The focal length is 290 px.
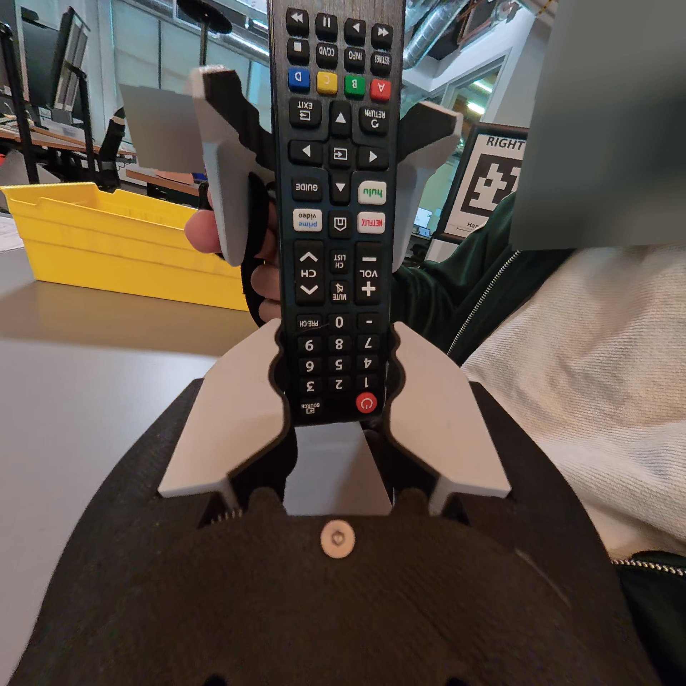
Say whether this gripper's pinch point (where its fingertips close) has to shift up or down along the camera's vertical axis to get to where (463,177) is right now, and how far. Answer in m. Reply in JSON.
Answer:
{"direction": "up", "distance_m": 0.472}

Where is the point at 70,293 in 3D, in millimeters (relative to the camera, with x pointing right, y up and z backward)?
(-330, 60, -349)

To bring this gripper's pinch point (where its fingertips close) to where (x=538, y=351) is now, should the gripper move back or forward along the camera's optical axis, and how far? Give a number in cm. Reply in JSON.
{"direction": "forward", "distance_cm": 11.0}

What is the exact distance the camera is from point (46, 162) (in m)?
2.851

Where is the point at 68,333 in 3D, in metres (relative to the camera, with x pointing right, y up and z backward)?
(-0.270, 0.009, -0.283)

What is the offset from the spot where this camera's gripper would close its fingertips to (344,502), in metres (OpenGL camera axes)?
(0.003, -0.123, -0.062)

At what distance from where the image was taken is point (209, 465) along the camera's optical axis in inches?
2.61

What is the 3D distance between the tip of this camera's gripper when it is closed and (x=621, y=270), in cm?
23.8

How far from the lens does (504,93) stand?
2.455 m

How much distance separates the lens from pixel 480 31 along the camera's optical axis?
9.022ft

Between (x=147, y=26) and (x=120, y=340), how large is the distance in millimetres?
7590

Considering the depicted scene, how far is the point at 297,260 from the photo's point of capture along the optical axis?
4.11 inches

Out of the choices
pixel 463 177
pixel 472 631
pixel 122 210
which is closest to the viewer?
pixel 472 631

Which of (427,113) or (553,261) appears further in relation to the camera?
(553,261)

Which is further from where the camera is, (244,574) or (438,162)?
(438,162)

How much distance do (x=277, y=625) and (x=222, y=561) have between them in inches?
0.51

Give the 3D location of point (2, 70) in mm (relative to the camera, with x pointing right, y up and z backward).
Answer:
(-954, 763, -806)

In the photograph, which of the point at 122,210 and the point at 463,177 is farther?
the point at 463,177

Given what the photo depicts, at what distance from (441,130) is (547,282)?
244 mm

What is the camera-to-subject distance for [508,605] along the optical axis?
0.043m

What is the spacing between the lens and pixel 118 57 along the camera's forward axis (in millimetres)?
4912

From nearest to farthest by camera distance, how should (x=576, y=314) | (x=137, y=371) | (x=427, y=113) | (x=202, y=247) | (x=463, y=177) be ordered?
(x=427, y=113) < (x=202, y=247) < (x=576, y=314) < (x=137, y=371) < (x=463, y=177)

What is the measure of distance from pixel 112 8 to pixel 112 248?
7599 millimetres

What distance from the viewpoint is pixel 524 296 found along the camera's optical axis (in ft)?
0.950

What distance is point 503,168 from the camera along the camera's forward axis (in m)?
0.794

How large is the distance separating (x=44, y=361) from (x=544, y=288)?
451mm

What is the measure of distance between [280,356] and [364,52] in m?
0.103
